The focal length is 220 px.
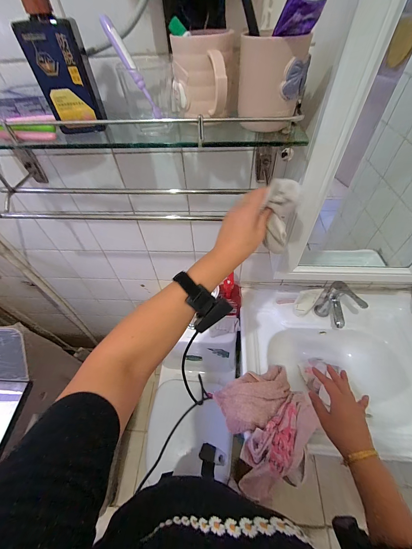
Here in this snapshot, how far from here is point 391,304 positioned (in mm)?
791

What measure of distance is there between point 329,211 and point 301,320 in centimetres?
179.3

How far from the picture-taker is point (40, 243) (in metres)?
0.780

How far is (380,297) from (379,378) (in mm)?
274

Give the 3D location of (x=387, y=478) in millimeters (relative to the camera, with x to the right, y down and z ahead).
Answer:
(268, 302, 332)

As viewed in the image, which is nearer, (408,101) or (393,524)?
(393,524)

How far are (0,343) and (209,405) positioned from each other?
2.457ft

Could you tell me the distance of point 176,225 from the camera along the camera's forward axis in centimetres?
70.1

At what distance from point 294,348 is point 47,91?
3.145 ft

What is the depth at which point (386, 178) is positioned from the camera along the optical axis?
987mm

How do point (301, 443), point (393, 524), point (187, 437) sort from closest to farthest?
point (393, 524)
point (301, 443)
point (187, 437)

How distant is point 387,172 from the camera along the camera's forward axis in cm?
98.8

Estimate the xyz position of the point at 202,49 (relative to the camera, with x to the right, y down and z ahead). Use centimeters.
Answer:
(-0.4, -29.8, 29.7)

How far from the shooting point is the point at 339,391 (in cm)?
41.7

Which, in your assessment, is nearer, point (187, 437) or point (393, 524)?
point (393, 524)

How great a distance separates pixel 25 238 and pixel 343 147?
0.908 m

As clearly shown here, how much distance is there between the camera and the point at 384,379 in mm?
713

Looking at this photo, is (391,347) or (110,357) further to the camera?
(391,347)

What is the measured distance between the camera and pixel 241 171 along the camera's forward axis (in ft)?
1.693

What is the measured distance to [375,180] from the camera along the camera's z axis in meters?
1.061

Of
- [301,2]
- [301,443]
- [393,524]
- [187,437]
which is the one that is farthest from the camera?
[187,437]

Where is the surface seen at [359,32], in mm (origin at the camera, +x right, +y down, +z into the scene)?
(171, -270, 250)

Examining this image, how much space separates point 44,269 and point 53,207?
0.387 m
